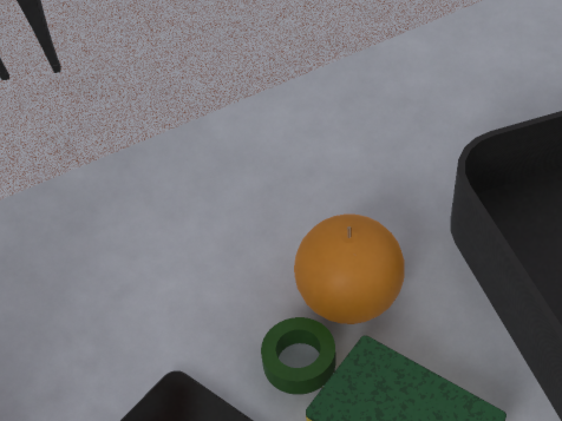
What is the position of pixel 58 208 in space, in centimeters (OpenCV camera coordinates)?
(-18.7, -0.2, 74.1)

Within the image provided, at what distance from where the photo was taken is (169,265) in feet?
2.272

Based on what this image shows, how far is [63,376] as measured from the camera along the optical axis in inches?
24.90

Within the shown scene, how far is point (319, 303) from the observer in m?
0.607

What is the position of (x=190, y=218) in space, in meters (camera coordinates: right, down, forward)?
(-0.075, 0.007, 0.724)

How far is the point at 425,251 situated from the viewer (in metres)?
0.684

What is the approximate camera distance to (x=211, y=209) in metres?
0.729

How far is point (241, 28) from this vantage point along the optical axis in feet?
6.653

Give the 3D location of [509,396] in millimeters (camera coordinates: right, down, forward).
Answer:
(162, 132, 595)

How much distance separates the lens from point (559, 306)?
63.8 centimetres

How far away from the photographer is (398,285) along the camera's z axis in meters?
0.612

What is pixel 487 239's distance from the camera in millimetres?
620
